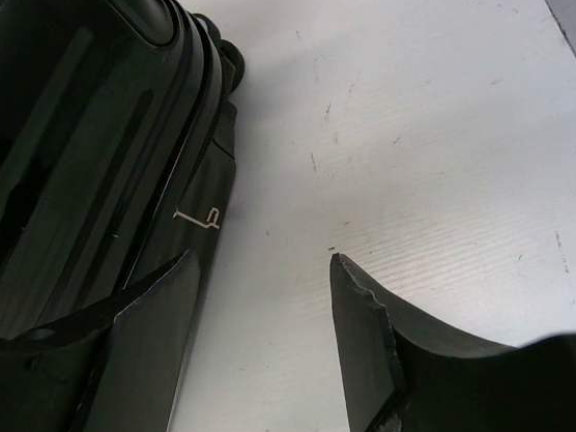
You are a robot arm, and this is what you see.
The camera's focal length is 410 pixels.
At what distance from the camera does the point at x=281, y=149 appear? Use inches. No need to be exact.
13
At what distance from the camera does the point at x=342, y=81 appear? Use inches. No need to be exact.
13
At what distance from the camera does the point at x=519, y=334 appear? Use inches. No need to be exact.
10
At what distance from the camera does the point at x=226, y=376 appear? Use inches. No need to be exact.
12
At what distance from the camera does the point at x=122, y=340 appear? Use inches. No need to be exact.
3
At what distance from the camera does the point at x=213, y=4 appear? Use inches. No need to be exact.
15
